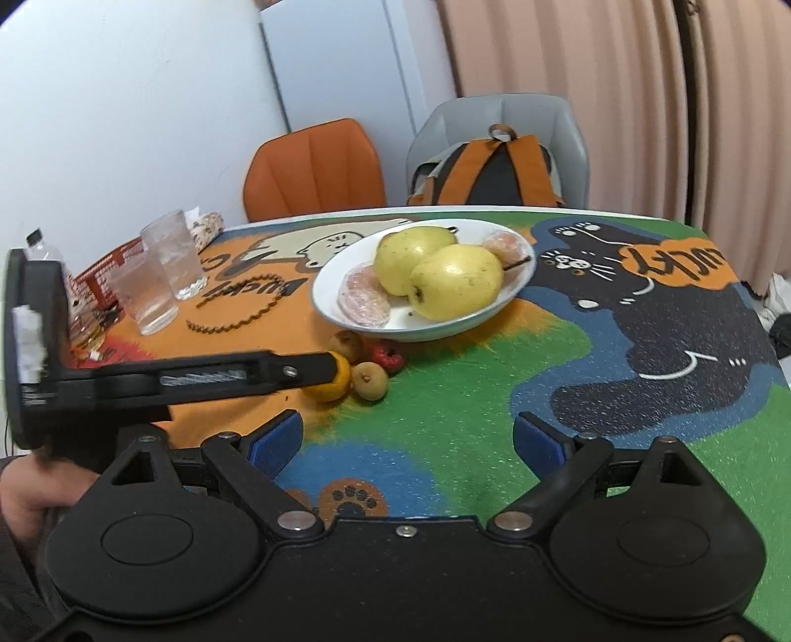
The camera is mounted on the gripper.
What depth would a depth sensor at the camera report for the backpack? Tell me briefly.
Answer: In camera coordinates, the backpack has a depth of 73.6 centimetres.
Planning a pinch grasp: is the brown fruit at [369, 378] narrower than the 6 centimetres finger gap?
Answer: Yes
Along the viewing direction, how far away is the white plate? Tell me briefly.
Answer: Seen from the camera, the white plate lies at a depth of 30.1 centimetres.
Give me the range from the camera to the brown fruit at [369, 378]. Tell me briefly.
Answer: From where the picture was taken, the brown fruit at [369, 378] is about 24.9 centimetres away.
